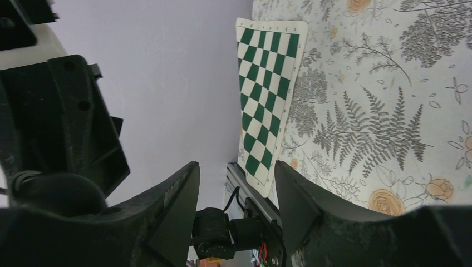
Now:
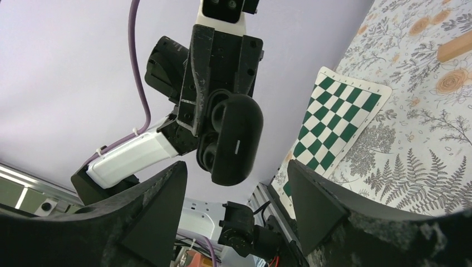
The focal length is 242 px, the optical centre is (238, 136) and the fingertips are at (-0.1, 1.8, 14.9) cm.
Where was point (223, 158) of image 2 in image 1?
out of view
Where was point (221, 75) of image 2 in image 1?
[53, 123]
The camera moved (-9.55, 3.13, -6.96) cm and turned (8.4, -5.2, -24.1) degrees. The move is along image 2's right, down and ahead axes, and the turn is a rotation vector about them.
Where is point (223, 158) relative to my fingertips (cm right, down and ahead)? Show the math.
In image 1: out of view, so can't triangulate
Depth ~ 16.2 cm
Right of the camera = (x - centre x) * depth / focal length = (223 - 238) * 16.2 / 242 = -1.0 cm
Down from the camera = (y - centre y) * depth / focal length = (158 - 136) * 16.2 / 242 = 1.5 cm
From the fingertips = (right, down, depth) - fingertips = (-1.0, 1.5, 16.2) - (-0.1, 1.8, 14.9) = (-0.9, -0.3, 1.3) cm
Between the fingers? maybe
